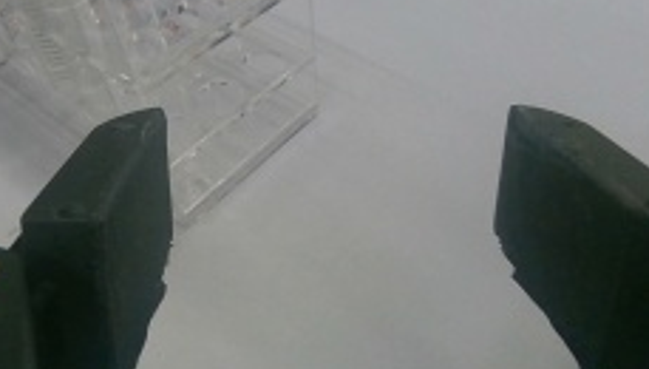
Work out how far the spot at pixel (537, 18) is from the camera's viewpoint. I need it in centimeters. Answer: Close to 31.4 cm.
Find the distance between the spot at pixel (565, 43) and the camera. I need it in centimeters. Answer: Somewhere near 30.1 cm.
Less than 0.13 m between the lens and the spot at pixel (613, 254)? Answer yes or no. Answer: yes
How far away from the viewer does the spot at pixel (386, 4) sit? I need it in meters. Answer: The spot at pixel (386, 4) sits about 0.326 m away.
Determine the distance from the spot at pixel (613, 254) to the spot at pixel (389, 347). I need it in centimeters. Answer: Roughly 13.4 cm.
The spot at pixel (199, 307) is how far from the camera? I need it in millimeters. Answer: Somewhere near 213 mm.
